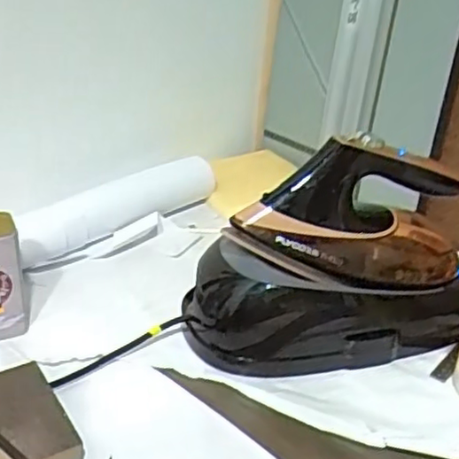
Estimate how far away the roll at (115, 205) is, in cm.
88.0
